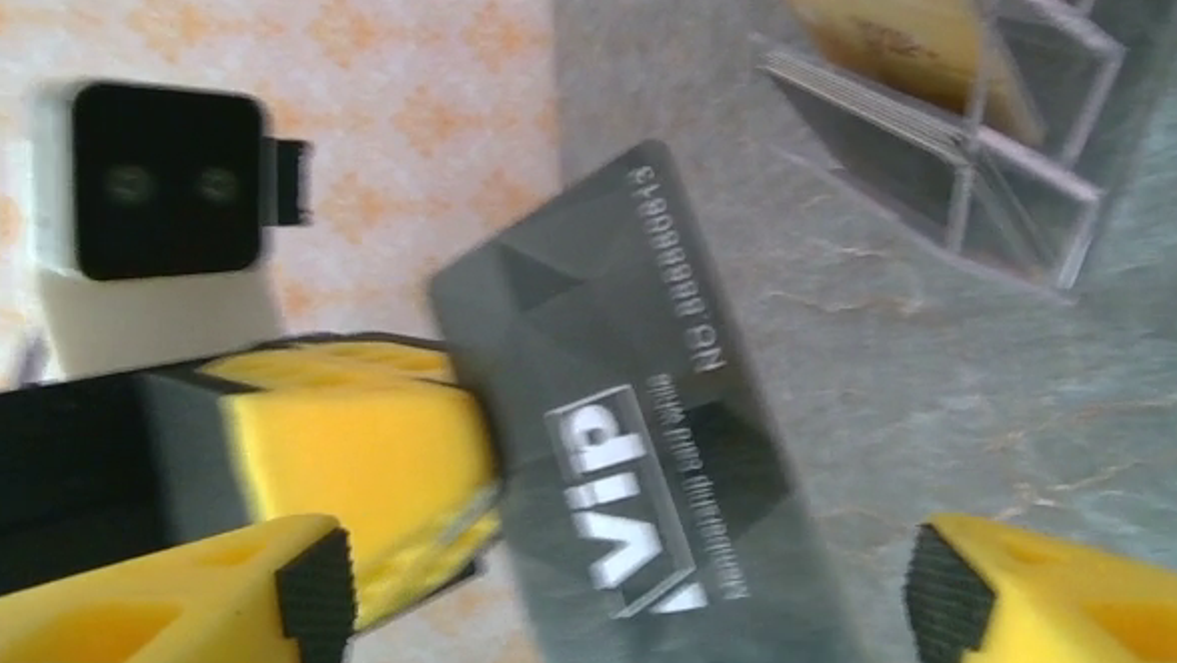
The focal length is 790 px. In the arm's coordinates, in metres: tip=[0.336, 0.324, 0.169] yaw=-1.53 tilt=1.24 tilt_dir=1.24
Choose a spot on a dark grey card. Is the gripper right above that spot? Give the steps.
Dark grey card: pixel (687, 611)
Spot straight below the gripper: (746, 527)
Offset right in the image ≈ -0.008 m
Offset up in the image ≈ -0.014 m
Image right, in the arm's axes = (cos(yaw), sin(yaw)) = (cos(-1.53), sin(-1.53)) = (0.041, -0.999)
Image up, in the arm's axes = (-sin(yaw), cos(yaw)) = (0.999, 0.041)
Move = offset right × image right + offset up × image up = -0.008 × (0.041, -0.999) + (-0.014) × (0.999, 0.041) = (-0.014, 0.007) m
New position = tip + move = (0.336, 0.324) + (-0.014, 0.007) = (0.322, 0.331) m
Distance to move = √((-0.014)² + 0.007²) = 0.016 m
Lined up (within 0.02 m)? 0.016 < 0.02, so yes
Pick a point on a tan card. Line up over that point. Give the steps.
Tan card: pixel (891, 15)
Spot straight below the gripper: (746, 527)
Offset right in the image ≈ -0.080 m, ignoring height (the point only appears right of the landing spot because of the viewpoint)
Offset up in the image ≈ 0.084 m
Image right, in the arm's axes = (cos(yaw), sin(yaw)) = (cos(-1.53), sin(-1.53)) = (0.041, -0.999)
Image up, in the arm's axes = (-sin(yaw), cos(yaw)) = (0.999, 0.041)
Move = offset right × image right + offset up × image up = -0.080 × (0.041, -0.999) + 0.084 × (0.999, 0.041) = (0.081, 0.083) m
New position = tip + move = (0.336, 0.324) + (0.081, 0.083) = (0.417, 0.407) m
Distance to move = √(0.081² + 0.083²) = 0.116 m
Already lined up (within 0.02 m)? 0.116 ≥ 0.02, so no
